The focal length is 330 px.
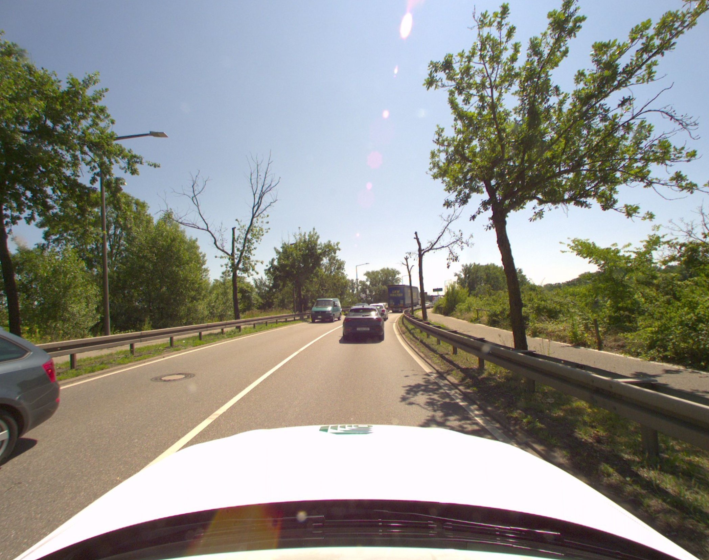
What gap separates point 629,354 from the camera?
7.58 metres

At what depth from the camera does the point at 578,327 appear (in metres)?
9.48

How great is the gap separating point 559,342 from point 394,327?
11.0 meters

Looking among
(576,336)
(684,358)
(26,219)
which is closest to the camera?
(684,358)

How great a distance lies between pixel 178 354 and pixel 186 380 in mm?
4241

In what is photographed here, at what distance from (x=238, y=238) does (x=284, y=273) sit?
10.5 m

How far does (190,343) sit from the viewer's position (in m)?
11.9

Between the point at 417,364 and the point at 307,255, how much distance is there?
76.5ft

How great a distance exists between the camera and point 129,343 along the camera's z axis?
8.88 m

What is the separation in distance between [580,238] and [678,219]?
265 cm

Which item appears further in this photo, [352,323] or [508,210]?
[352,323]

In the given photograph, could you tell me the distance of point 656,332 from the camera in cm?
727

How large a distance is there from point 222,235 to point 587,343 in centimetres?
1747

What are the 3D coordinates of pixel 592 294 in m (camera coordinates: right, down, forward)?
(7.49, 0.49, 10.72)

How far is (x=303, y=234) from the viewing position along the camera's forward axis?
3188cm

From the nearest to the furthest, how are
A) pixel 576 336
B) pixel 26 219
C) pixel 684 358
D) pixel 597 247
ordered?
pixel 684 358 → pixel 26 219 → pixel 576 336 → pixel 597 247

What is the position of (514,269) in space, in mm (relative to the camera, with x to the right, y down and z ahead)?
(3254, -198, 6908)

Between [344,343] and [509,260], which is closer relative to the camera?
[509,260]

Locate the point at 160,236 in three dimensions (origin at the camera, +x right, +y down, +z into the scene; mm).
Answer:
(-11689, -2523, 19311)

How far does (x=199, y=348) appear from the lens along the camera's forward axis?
11297 millimetres

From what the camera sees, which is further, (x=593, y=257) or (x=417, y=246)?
(x=417, y=246)

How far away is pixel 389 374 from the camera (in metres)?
7.05

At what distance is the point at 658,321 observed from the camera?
7082mm
